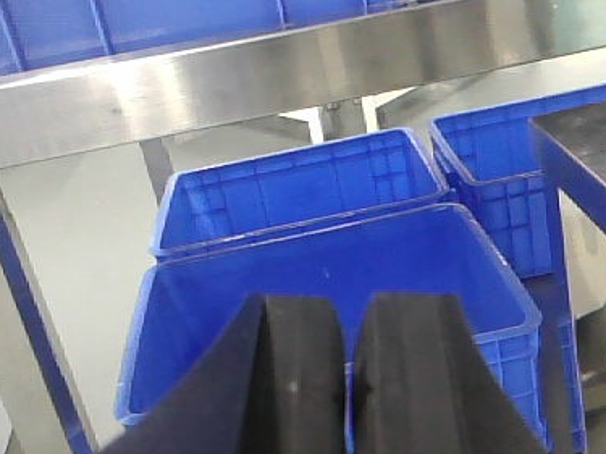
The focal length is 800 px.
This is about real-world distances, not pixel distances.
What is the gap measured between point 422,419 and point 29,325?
587 mm

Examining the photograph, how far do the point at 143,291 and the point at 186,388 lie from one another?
89.1 centimetres

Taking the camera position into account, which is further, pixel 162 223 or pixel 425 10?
pixel 162 223

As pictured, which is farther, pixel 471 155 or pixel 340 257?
pixel 471 155

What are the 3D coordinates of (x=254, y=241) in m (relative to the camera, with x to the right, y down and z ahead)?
(-0.063, 0.019, 1.054)

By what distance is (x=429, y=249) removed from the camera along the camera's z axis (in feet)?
3.468

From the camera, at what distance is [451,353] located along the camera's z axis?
0.333 ft

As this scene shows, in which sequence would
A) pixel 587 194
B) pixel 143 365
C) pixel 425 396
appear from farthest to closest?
pixel 143 365, pixel 587 194, pixel 425 396

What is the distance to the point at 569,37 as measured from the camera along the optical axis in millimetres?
579

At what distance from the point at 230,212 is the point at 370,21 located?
0.811 meters

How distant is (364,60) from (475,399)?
19.74 inches

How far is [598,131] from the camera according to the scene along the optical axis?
55.1 centimetres

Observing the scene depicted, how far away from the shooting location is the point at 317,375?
4.03 inches

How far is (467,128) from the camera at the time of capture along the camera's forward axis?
130.7 cm

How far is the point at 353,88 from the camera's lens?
1.903 ft

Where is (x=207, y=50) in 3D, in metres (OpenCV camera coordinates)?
(-0.067, -0.125, 0.560)

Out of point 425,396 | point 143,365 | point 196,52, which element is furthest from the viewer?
point 143,365

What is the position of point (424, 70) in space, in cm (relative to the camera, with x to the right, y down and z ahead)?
(8.9, -11.5, 57.9)

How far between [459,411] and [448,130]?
4.091ft

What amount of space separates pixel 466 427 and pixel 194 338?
0.984 m

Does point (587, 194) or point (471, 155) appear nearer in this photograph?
point (587, 194)

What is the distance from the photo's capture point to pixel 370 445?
8.7cm

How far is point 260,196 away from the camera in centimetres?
134.7
